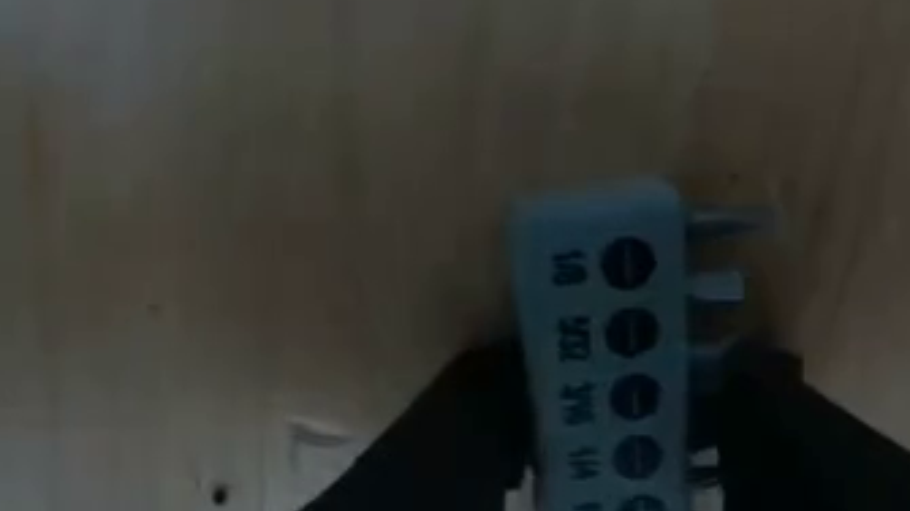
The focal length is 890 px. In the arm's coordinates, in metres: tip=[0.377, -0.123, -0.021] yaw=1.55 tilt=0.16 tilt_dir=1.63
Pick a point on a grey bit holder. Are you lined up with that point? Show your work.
Grey bit holder: at (628, 433)
Spot straight below the gripper: (596, 384)
Error right in the image ≈ 0.000 m
Error up in the image ≈ 0.001 m
Image right, in the arm's axes = (cos(yaw), sin(yaw)) = (cos(1.55), sin(1.55)) = (0.021, 1.000)
Image up, in the arm's axes = (-sin(yaw), cos(yaw)) = (-1.000, 0.021)
Move = error right * image right + error up * image up = 0.000 * (0.021, 1.000) + 0.001 * (-1.000, 0.021) = (-0.001, 0.000) m
New position = tip + move = (0.377, -0.123) + (-0.001, 0.000) = (0.376, -0.123) m
Length of the move = sqrt((-0.001)^2 + 0.000^2) = 0.001 m
Lined up (within 0.02 m)? 0.001 < 0.02, so yes
